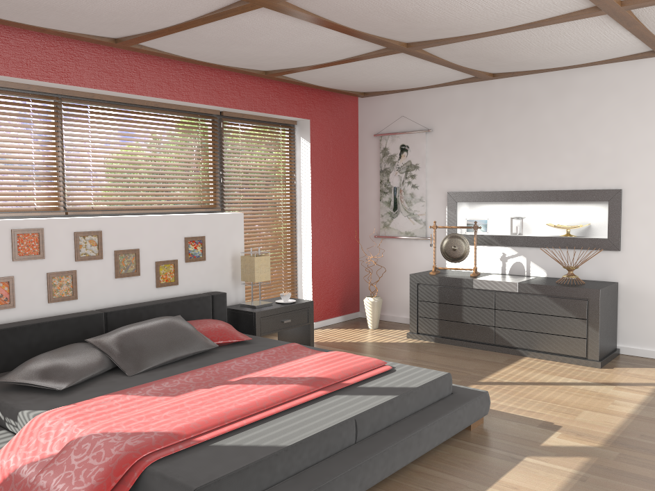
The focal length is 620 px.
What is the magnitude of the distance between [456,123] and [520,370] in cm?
250

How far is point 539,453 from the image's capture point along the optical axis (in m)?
3.14

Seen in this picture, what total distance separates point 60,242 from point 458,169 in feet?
12.0

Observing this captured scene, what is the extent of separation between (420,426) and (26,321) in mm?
2471

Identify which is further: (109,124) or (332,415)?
(109,124)

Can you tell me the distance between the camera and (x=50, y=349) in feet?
12.7

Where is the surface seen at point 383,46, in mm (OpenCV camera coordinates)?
(395, -1412, 4374)

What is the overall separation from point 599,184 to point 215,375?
11.8 feet

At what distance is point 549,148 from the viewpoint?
5404 mm

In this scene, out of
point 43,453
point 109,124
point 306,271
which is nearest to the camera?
point 43,453

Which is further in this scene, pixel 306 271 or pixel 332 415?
pixel 306 271

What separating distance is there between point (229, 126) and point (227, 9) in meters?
2.18

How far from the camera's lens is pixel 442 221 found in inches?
241

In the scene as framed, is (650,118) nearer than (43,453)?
No

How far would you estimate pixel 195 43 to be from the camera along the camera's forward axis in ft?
13.4

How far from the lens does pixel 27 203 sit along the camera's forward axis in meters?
4.20

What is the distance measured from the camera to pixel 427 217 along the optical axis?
6.24 m

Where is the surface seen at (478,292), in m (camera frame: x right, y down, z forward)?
(1.31, 0.41, 5.31)

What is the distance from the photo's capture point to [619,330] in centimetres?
513

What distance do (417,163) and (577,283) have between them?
6.66ft

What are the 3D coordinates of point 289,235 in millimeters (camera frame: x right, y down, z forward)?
(-385, -105, 6214)

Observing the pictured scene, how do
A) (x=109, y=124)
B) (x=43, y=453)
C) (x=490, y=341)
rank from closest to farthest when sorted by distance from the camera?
1. (x=43, y=453)
2. (x=109, y=124)
3. (x=490, y=341)

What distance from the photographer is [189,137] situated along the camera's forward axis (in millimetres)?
5284
